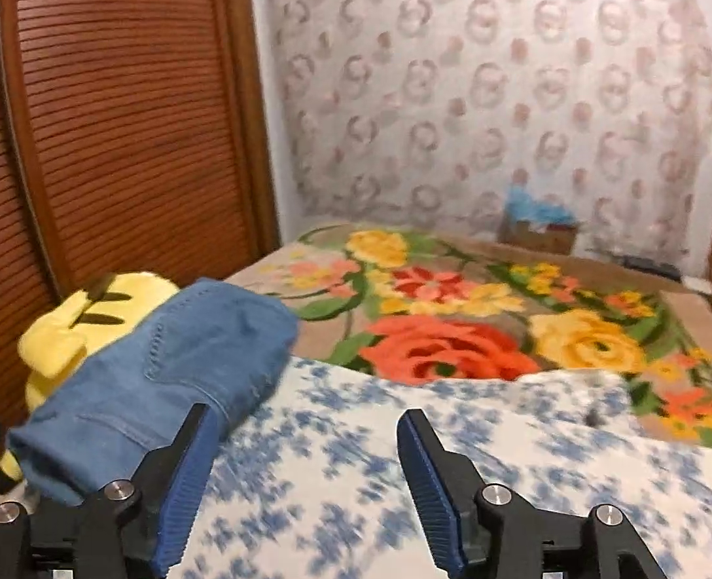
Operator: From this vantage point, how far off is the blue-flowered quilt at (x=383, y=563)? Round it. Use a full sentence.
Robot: The blue-flowered quilt at (x=383, y=563) lies at roughly 23 cm from the camera.
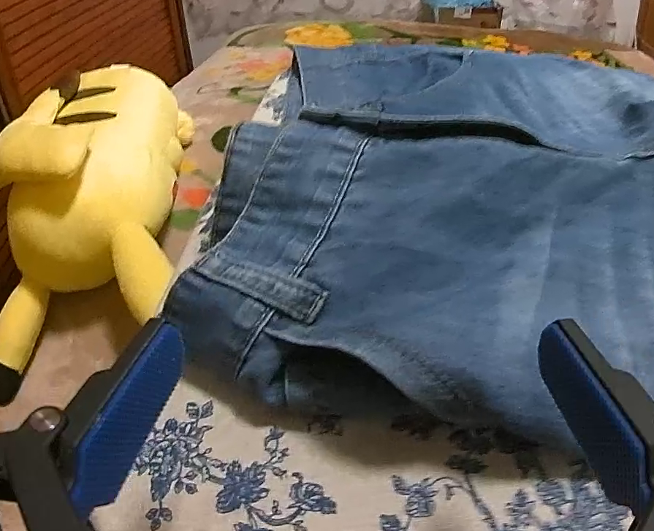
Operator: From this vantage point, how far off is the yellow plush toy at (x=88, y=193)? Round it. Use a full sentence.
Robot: The yellow plush toy at (x=88, y=193) lies at roughly 45 cm from the camera.
